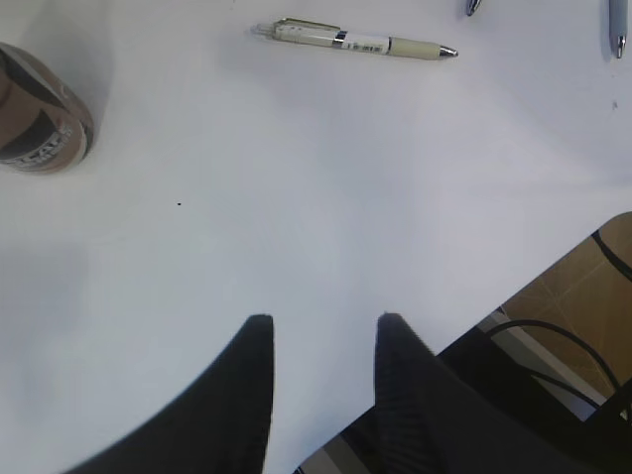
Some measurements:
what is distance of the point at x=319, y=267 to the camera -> 34.8 centimetres.
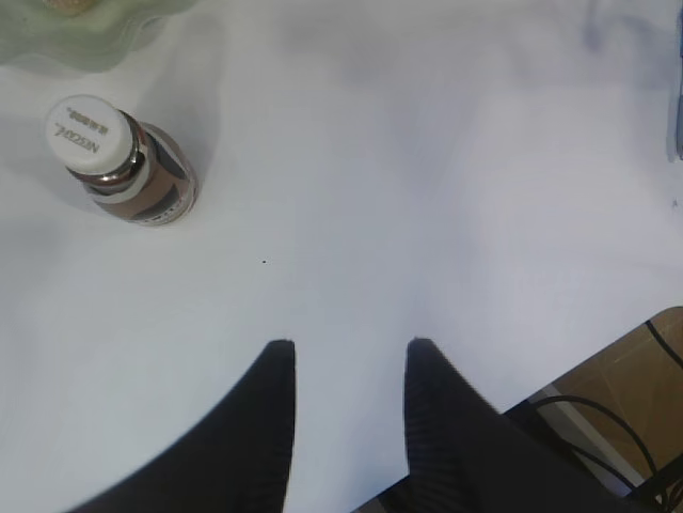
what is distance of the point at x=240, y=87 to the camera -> 39.5 centimetres.
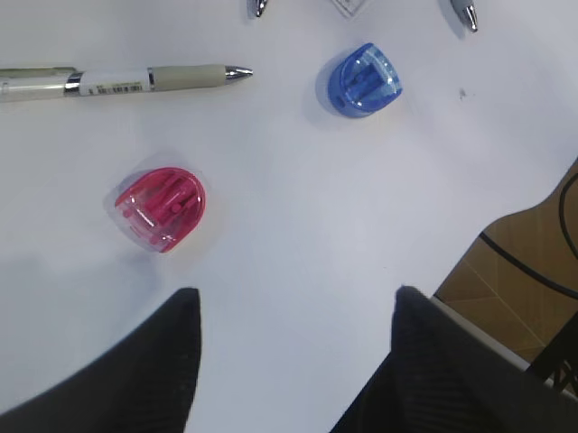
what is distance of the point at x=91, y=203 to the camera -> 22.6 centimetres.
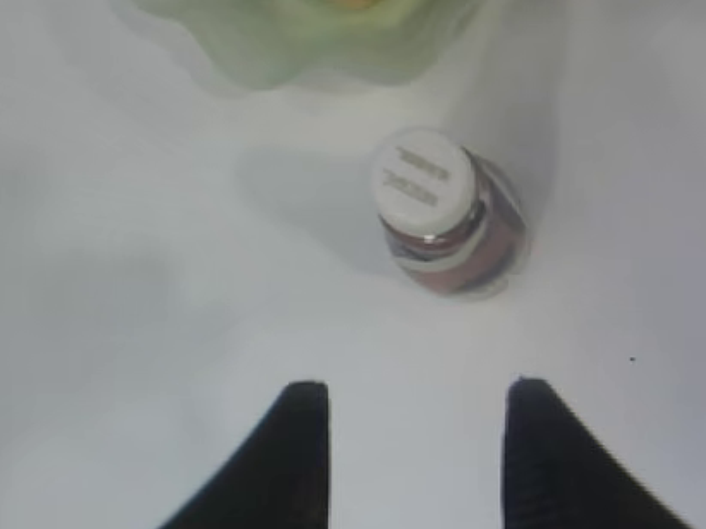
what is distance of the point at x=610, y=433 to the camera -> 38.8 centimetres.
